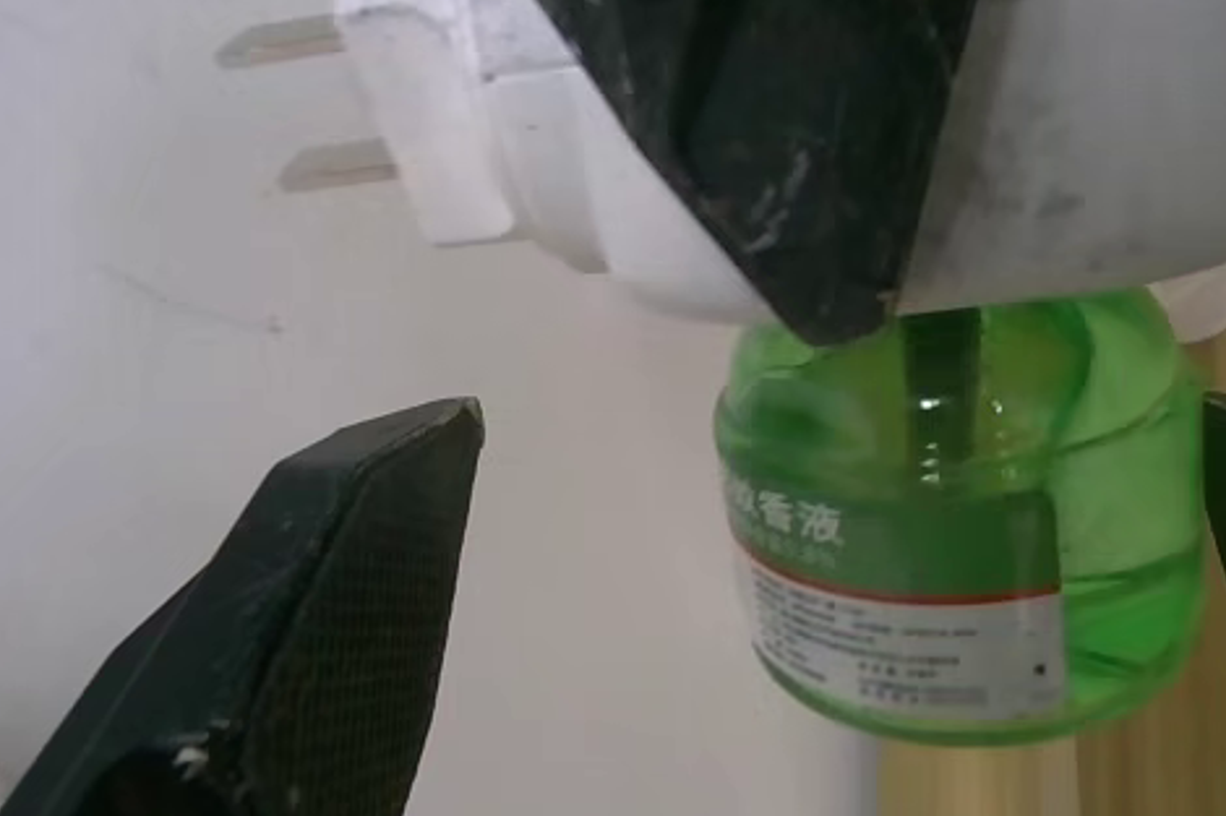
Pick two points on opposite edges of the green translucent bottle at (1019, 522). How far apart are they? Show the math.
Physical size ≈ 4.1 cm
Edges: (742, 550), (1201, 504)
Size in pixels = √((1201 - 742)² + (550 - 504)²) = 461 px
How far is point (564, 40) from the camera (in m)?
0.065
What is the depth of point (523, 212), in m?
0.076
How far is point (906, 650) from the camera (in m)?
0.087
